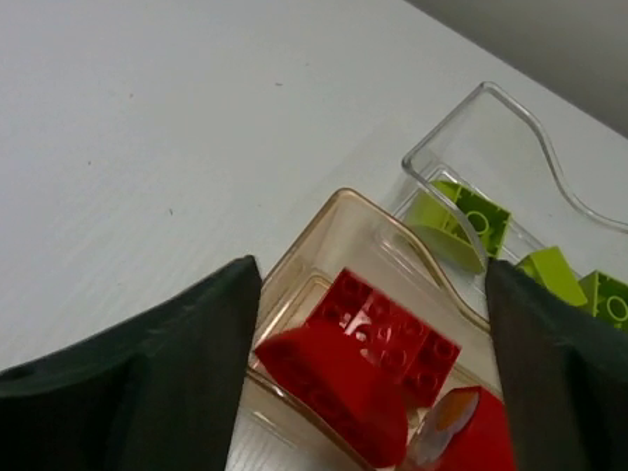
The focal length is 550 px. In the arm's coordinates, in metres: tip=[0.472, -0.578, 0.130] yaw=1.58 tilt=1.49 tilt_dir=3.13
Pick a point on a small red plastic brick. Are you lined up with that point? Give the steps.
Small red plastic brick: at (320, 365)
Going straight down, the gripper lands at: (324, 353)
Error right in the image ~ -0.001 m
Error up in the image ~ -0.004 m
Image right, in the arm's axes = (cos(yaw), sin(yaw)) = (cos(1.58), sin(1.58)) = (-0.009, 1.000)
Image up, in the arm's axes = (-sin(yaw), cos(yaw)) = (-1.000, -0.009)
Move = error right * image right + error up * image up = -0.001 * (-0.009, 1.000) + (-0.004) * (-1.000, -0.009) = (0.004, -0.001) m
New position = tip + move = (0.472, -0.578) + (0.004, -0.001) = (0.476, -0.579) m
Length of the move = sqrt(0.004**2 + (-0.001)**2) = 0.004 m
Lined up (within 0.02 m)? 0.004 < 0.02, so yes
